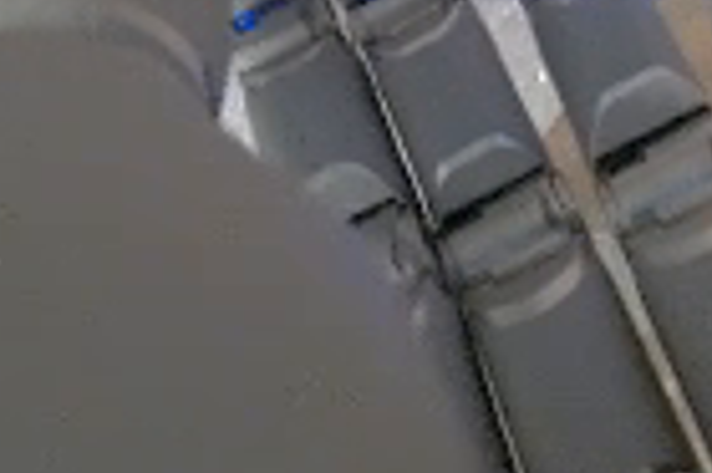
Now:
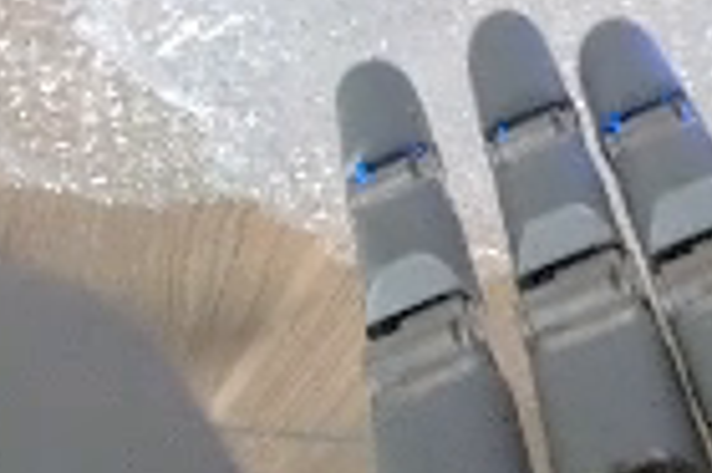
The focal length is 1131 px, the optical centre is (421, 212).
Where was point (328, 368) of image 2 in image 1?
hidden
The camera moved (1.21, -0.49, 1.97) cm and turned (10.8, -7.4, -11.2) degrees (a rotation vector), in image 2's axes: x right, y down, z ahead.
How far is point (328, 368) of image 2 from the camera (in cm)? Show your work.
Same point in image 1: hidden, so can't triangulate
Depth by eye: about 61.2 cm
